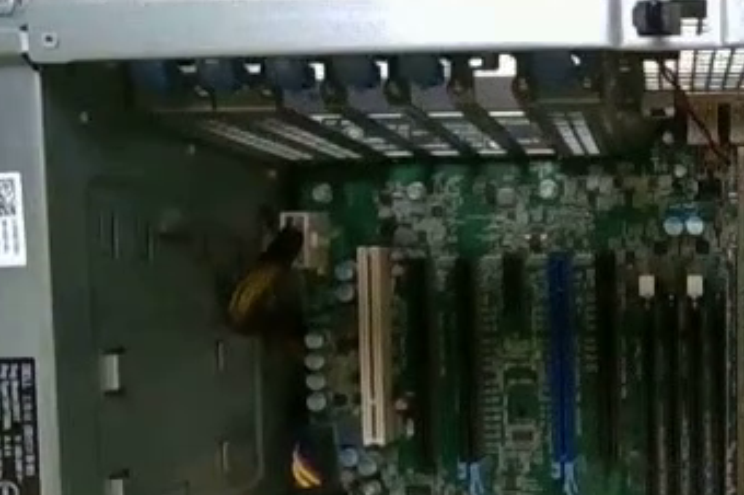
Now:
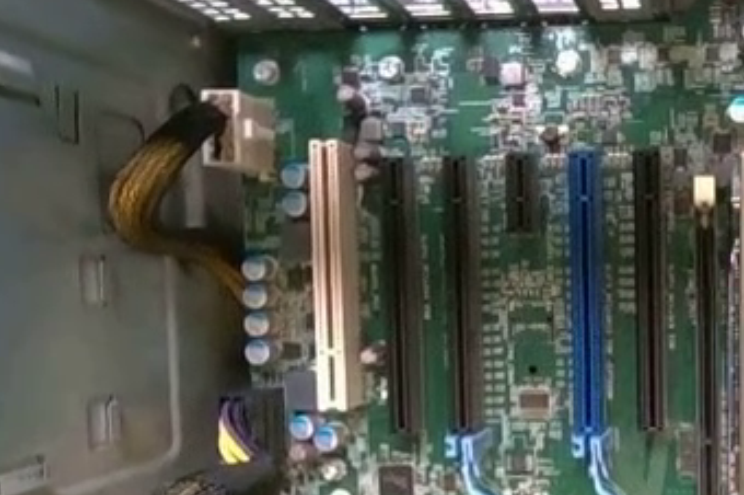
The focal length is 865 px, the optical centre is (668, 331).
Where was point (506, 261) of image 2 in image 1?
[502, 333]
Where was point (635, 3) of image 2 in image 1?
[596, 151]
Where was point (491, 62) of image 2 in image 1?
[490, 187]
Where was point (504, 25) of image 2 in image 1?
[500, 161]
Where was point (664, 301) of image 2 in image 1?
[618, 362]
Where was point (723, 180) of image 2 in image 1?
[661, 274]
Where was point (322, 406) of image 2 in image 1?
[366, 442]
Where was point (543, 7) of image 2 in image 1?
[530, 149]
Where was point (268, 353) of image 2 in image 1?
[324, 402]
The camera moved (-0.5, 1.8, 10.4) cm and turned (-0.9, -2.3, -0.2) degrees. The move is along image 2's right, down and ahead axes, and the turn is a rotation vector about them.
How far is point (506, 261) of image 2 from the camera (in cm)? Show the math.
In image 1: (502, 333)
Lens distortion: small
Corrected for the turn = (502, 333) rotated by (0.9, 2.3, 0.2) degrees = (538, 319)
Parallax in y = 319 - 261 = 58 px
Pixels from centre = 319 - 331 = -12 px
Depth = (focal length × move down - pixels from centre × move ahead) / parallax = (865 × 1.8 - (-12) × 10.4) / 58 = (1557 - (-124.8)) / 58 = 1681.8 / 58 = 29.0 cm
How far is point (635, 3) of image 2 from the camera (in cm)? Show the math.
In image 1: (596, 151)
Lens distortion: small
Corrected for the turn = (596, 151) rotated by (0.9, 2.3, 0.2) degrees = (631, 137)
Parallax in y = 137 - 3 = 134 px
Pixels from centre = 137 - 331 = -194 px
Depth = (focal length × move down - pixels from centre × move ahead) / parallax = (865 × 1.8 - (-194) × 10.4) / 134 = (1557 - (-2017.6)) / 134 = 3574.6 / 134 = 26.7 cm
